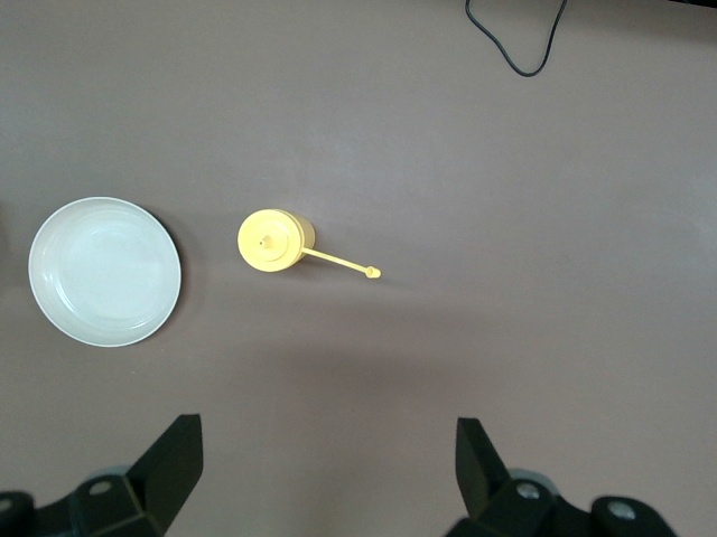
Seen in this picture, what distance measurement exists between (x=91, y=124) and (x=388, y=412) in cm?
56.0

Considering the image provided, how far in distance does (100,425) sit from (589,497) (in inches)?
28.02

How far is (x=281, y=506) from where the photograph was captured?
622 millimetres

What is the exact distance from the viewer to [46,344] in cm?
59.6

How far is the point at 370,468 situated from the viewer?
0.618 m

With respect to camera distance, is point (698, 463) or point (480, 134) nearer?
point (480, 134)

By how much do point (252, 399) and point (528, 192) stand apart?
0.475 m

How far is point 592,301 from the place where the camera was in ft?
1.966

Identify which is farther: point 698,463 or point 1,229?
point 698,463

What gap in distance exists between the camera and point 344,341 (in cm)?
60.0

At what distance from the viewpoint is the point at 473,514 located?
4.78 inches

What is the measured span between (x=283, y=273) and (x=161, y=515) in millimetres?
478

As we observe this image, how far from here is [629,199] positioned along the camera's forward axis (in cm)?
58.7

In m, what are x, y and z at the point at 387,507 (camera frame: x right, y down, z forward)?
(0.037, 0.344, 0.623)

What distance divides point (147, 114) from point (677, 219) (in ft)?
2.398

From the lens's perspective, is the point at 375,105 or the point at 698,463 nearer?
the point at 375,105

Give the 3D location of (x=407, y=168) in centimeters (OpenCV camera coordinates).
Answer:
(6.1, -13.7, 58.0)

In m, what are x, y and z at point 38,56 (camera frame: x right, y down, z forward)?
(-0.421, -0.279, 0.561)

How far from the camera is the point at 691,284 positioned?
1.965 feet

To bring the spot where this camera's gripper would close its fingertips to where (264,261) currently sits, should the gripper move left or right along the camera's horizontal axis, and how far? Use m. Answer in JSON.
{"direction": "left", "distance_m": 0.082}

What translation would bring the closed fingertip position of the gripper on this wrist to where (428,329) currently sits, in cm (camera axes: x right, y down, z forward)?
(10.4, 2.2, 43.6)

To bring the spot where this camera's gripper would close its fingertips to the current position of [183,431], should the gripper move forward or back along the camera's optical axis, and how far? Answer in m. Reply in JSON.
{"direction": "back", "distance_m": 0.029}

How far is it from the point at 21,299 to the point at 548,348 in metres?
0.732

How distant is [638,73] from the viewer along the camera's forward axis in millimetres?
571

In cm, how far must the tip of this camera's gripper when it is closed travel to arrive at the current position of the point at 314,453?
49.7
